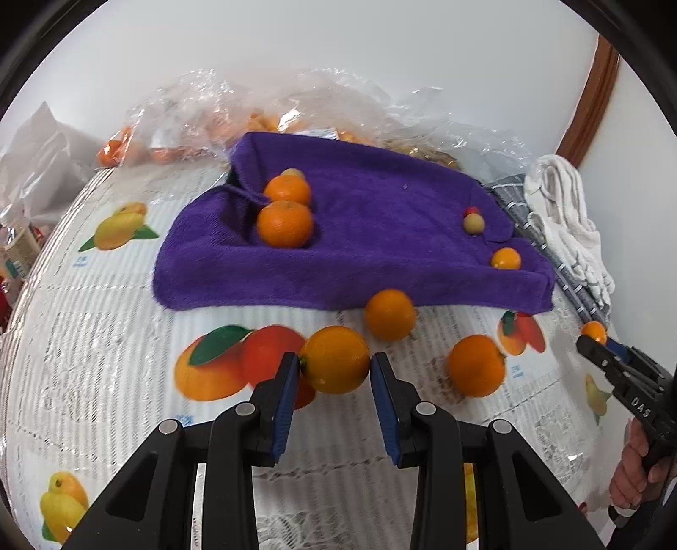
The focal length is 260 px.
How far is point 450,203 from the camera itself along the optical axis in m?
0.316

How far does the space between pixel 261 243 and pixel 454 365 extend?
0.511 ft

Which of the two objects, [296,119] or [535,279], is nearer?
[535,279]

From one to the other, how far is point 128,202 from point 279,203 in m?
0.171

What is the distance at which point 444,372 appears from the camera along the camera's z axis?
0.163 metres

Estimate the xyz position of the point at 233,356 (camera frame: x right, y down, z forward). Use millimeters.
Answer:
(-58, 36, 138)

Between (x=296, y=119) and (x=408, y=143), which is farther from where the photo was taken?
(x=408, y=143)

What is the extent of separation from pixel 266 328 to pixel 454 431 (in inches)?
4.76

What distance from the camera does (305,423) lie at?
0.411 ft

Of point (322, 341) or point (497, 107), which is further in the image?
point (497, 107)

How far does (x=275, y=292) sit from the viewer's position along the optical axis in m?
0.157

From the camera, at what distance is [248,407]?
2.92 inches

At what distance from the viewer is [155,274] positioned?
136mm

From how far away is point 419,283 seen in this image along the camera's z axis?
174 mm

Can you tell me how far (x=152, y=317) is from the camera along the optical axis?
0.448 ft

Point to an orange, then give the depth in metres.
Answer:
(334, 360), 0.109 metres

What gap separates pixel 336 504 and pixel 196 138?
0.352m

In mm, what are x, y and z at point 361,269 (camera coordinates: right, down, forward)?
(16, -15, 157)

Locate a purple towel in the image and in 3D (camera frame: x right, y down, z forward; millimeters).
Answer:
[381,237], at (41, -50, 225)
